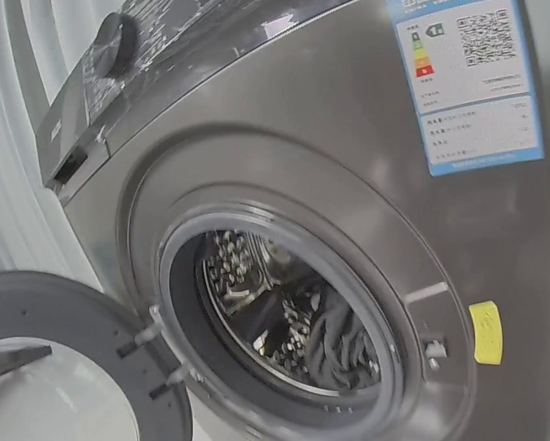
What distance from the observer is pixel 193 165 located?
1.055ft

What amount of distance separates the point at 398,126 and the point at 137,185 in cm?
28.5

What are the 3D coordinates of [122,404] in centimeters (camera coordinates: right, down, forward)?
(-23.5, 24.1, 43.7)

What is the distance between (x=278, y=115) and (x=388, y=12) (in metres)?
0.099

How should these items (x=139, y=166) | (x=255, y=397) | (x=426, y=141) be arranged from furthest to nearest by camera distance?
(x=255, y=397) > (x=139, y=166) > (x=426, y=141)

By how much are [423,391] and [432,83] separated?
0.255m

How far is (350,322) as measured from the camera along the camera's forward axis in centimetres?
46.2

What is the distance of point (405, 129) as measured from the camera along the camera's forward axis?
0.650 ft

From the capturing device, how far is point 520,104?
0.505ft

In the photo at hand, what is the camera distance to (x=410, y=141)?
0.199m

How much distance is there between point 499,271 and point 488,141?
85 millimetres

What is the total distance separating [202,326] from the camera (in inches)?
18.44

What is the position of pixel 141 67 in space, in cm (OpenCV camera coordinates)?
(-12.0, -13.4, 29.9)

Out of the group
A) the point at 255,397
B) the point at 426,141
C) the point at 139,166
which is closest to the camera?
the point at 426,141

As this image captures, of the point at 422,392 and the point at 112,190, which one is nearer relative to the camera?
the point at 422,392

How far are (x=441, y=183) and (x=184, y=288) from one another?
1.132ft

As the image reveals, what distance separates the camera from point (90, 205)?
459 mm

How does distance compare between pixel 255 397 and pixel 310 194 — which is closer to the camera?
pixel 310 194

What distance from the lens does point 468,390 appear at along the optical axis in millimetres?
227

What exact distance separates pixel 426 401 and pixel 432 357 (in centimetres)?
5.9

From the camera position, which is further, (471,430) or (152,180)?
(152,180)

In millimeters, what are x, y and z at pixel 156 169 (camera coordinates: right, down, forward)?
(-118, -53, 353)

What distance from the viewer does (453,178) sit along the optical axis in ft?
0.619
